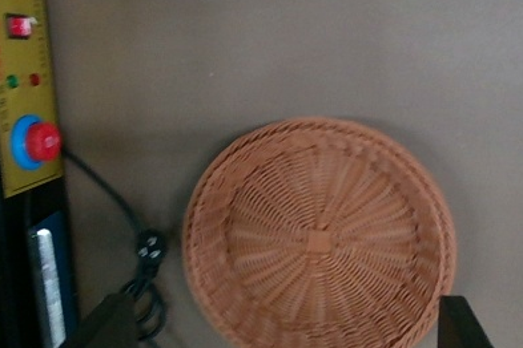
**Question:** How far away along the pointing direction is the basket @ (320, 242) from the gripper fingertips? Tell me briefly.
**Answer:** Around 0.408m forward.

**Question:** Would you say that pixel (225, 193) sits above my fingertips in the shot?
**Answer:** Yes.

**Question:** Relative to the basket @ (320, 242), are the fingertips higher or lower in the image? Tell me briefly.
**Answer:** In the image, the fingertips appear lower than the basket @ (320, 242).

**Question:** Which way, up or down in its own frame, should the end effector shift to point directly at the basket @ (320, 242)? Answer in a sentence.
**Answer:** The gripper should go down.

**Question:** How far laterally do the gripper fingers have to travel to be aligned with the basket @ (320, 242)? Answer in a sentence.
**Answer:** My estimate is 0.004m right.

